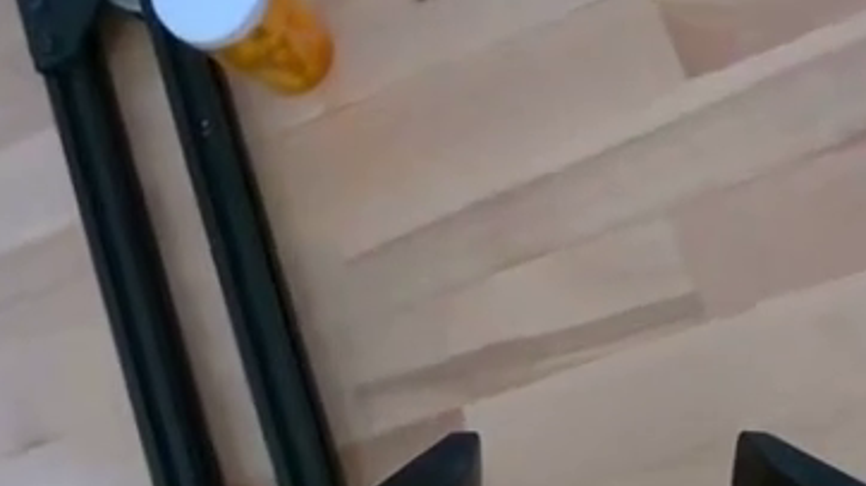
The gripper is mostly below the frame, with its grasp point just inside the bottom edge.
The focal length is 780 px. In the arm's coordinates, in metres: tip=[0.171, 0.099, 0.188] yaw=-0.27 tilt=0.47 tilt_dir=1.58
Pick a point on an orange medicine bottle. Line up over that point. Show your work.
Orange medicine bottle: pixel (242, 13)
Going straight down, the gripper lands at: (631, 439)
Offset right in the image ≈ -0.139 m
Offset up in the image ≈ 0.156 m
Image right, in the arm's axes = (cos(yaw), sin(yaw)) = (cos(-0.27), sin(-0.27)) = (0.964, -0.267)
Image up, in the arm's axes = (-sin(yaw), cos(yaw)) = (0.267, 0.964)
Move = offset right · image right + offset up · image up = -0.139 · (0.964, -0.267) + 0.156 · (0.267, 0.964) = (-0.092, 0.187) m
New position = tip + move = (0.171, 0.099) + (-0.092, 0.187) = (0.079, 0.286) m
Distance to move = √((-0.092)² + 0.187²) = 0.208 m
Lined up to begin with (within 0.02 m)? 0.208 ≥ 0.02, so no
